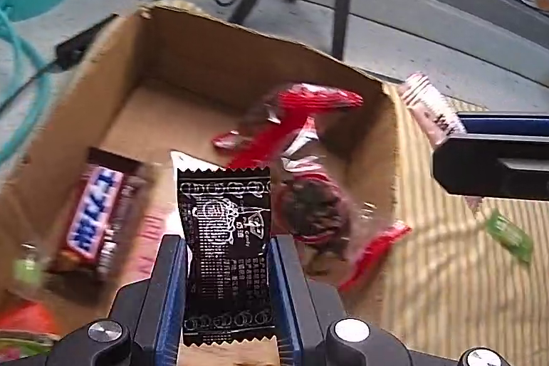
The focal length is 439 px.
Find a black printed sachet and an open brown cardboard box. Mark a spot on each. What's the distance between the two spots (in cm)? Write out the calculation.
Black printed sachet: at (227, 242), depth: about 12.0 cm
Open brown cardboard box: at (165, 60), depth: about 29.0 cm
Gap in the image plane: about 9.0 cm
Depth gap = 29.0 - 12.0 = 17.0 cm
Straight-line distance = sqrt(gap in the image plane^2 + depth gap^2) = sqrt(9.0^2 + 17.0^2) = 19.2 cm
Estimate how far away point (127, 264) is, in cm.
18.6
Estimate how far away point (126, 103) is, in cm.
28.2
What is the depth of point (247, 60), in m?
0.273
